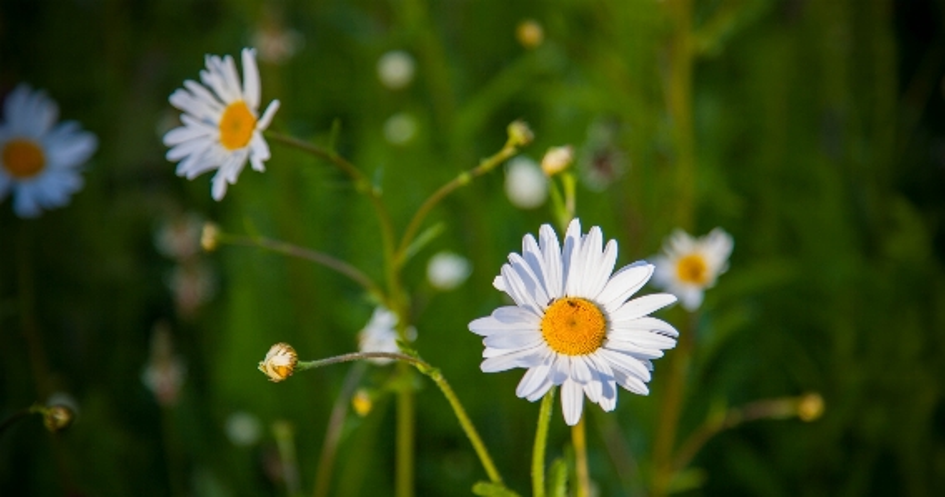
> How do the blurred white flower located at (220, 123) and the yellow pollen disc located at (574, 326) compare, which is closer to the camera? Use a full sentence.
Between the yellow pollen disc located at (574, 326) and the blurred white flower located at (220, 123), the nearer to the camera turns out to be the yellow pollen disc.
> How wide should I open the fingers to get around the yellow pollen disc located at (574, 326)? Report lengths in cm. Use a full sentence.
The real width of the yellow pollen disc located at (574, 326) is roughly 1.3 centimeters.
